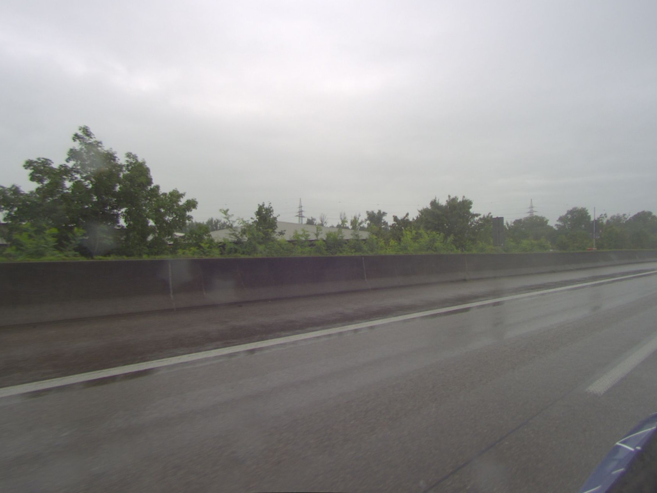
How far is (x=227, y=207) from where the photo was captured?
13290 millimetres

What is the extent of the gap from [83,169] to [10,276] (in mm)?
12779

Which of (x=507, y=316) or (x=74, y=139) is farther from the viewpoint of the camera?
(x=74, y=139)

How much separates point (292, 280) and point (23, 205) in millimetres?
12723

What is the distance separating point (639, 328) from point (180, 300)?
29.5 feet

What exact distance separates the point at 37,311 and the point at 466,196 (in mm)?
31419

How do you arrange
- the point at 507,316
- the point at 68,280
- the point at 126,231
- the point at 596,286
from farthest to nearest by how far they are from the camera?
the point at 126,231 → the point at 596,286 → the point at 507,316 → the point at 68,280

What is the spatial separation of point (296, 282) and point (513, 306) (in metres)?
5.61

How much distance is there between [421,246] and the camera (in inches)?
776

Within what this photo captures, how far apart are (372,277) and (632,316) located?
7.04 meters

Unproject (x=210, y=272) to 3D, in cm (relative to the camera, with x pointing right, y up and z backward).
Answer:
(-292, -61, -991)

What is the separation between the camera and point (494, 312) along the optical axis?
9253 millimetres

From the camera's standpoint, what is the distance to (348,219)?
17336mm

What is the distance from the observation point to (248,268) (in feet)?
35.0

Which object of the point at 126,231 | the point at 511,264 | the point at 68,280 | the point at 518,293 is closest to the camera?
the point at 68,280

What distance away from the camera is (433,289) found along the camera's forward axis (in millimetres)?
14212

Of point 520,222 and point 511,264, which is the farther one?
point 520,222

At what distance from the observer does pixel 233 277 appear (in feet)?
33.9

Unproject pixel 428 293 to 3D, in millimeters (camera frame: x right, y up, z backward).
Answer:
(3041, -1390, -12738)

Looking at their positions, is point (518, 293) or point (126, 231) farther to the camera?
point (126, 231)

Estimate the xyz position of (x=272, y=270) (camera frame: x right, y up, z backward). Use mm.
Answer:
(-1552, -634, -11237)

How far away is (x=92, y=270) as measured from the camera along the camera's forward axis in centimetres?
809

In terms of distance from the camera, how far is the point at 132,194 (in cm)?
1805
